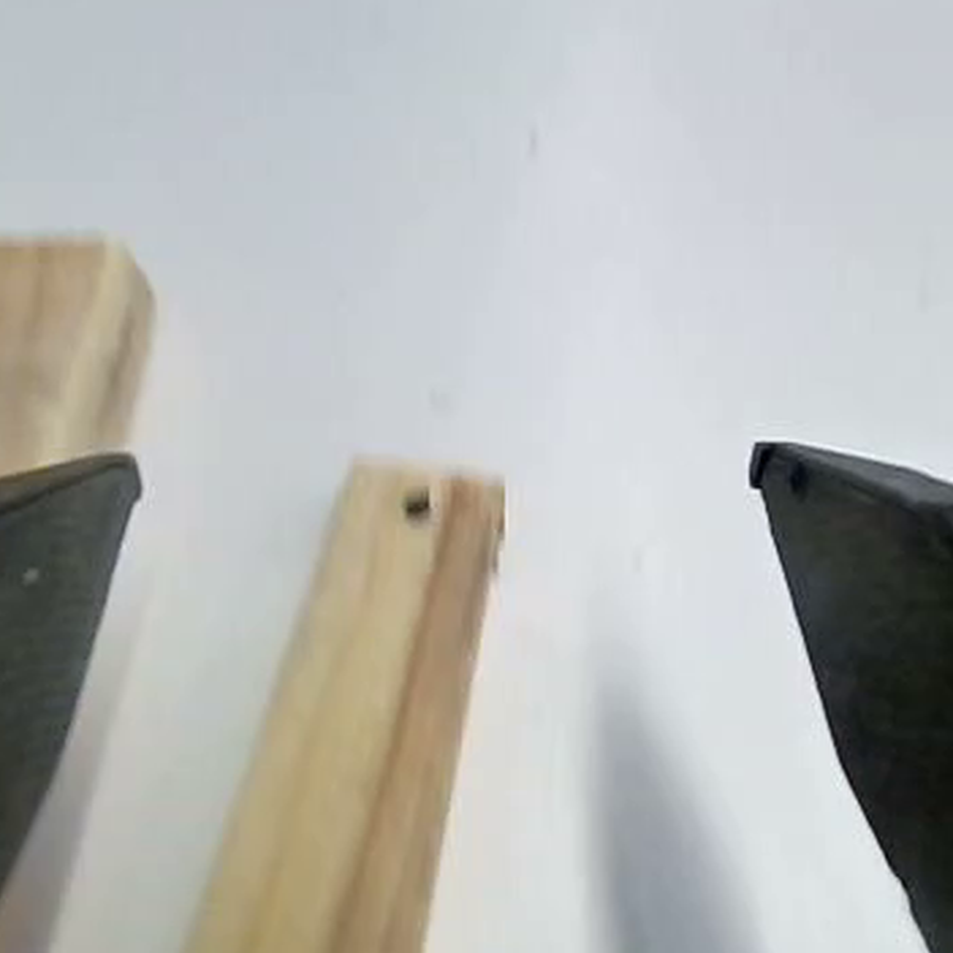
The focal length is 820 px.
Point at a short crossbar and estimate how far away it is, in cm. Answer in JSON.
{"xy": [346, 720], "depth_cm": 10.8}
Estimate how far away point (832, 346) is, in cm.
17.7
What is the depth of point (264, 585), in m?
0.141
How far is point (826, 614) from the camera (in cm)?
8.7
